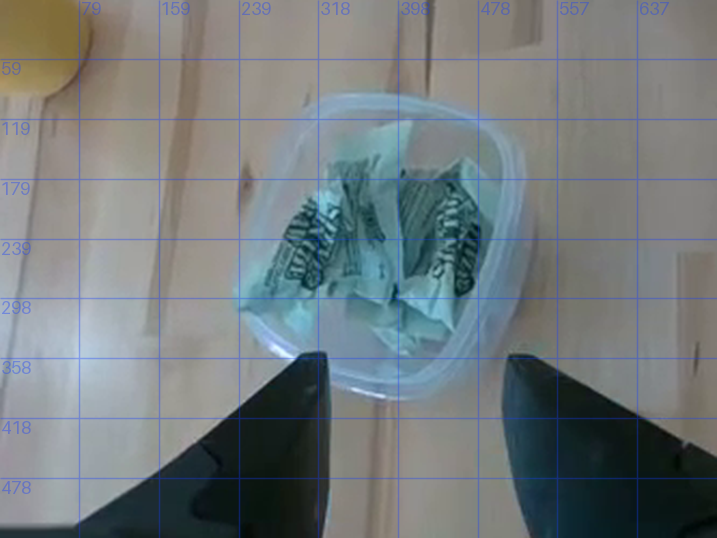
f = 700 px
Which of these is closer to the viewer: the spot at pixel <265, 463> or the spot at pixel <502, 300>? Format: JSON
{"estimate": "spot at pixel <265, 463>"}

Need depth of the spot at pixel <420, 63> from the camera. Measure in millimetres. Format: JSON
{"estimate_mm": 275}

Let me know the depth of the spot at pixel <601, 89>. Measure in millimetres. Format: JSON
{"estimate_mm": 238}

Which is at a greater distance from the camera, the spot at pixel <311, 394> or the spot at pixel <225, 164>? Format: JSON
{"estimate": "spot at pixel <225, 164>"}

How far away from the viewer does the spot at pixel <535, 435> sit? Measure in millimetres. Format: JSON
{"estimate_mm": 91}

